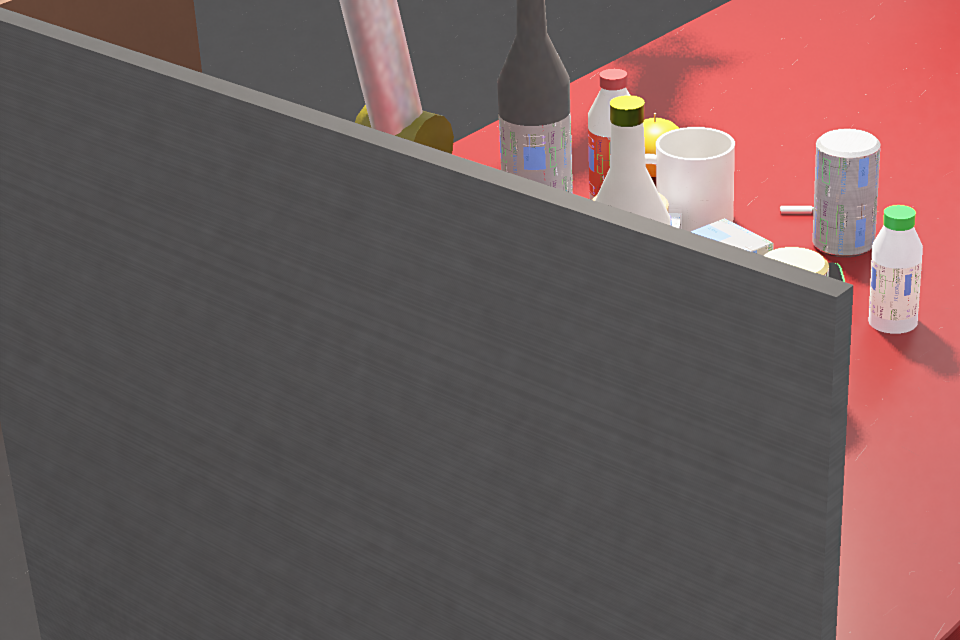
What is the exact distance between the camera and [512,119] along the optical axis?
2140 millimetres

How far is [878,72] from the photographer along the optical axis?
2600mm

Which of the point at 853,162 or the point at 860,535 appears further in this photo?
the point at 853,162

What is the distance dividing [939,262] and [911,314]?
15.3 cm

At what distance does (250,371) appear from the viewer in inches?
68.42

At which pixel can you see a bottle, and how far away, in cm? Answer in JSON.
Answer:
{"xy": [896, 273], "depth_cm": 199.4}

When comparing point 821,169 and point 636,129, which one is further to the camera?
point 821,169

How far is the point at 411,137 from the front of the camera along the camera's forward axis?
2184mm

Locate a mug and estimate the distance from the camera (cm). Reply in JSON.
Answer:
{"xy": [696, 175], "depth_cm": 219.5}

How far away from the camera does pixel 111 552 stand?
2023 millimetres

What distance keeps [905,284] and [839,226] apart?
0.167 metres

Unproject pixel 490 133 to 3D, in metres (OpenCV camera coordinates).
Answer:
(0.013, -0.226, 2.490)

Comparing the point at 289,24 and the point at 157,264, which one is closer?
the point at 157,264

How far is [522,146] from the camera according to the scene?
2150 millimetres

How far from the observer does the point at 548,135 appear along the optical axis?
7.031 ft

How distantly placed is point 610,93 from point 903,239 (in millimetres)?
402

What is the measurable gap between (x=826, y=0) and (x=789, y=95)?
0.335m

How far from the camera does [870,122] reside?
246.8cm

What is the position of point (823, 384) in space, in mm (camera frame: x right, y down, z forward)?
(220, 41, 1316)
